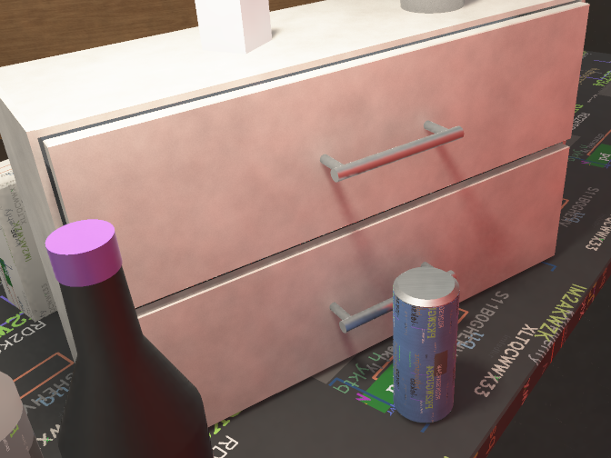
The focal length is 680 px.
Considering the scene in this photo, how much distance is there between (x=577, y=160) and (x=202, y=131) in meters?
0.71

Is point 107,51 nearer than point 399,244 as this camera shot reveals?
Yes

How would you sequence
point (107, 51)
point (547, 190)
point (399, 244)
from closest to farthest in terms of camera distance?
point (107, 51) < point (399, 244) < point (547, 190)

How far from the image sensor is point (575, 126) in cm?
110.8

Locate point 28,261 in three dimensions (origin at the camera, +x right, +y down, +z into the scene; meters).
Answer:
(-0.291, 0.034, 0.729)

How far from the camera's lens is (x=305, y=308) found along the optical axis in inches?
23.72

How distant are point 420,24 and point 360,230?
0.18 meters

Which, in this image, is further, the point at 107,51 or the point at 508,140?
the point at 508,140

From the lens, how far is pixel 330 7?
656 millimetres

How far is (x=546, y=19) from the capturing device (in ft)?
2.02

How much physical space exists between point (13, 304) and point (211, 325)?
13.76 inches

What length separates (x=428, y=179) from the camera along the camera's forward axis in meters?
0.62

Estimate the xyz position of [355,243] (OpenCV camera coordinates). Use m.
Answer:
(0.045, 0.012, 0.602)

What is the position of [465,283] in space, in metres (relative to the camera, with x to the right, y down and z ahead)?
(0.168, 0.057, 0.713)

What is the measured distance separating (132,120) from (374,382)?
0.34 m

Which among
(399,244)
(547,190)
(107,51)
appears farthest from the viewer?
(547,190)

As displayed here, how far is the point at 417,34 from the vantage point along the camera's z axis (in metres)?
0.56

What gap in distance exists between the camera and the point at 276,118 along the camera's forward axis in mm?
505

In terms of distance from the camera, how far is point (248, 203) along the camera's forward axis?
0.52 m

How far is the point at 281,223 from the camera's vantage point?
54.8 cm

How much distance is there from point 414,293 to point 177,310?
0.18 metres

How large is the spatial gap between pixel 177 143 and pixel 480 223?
0.34 m
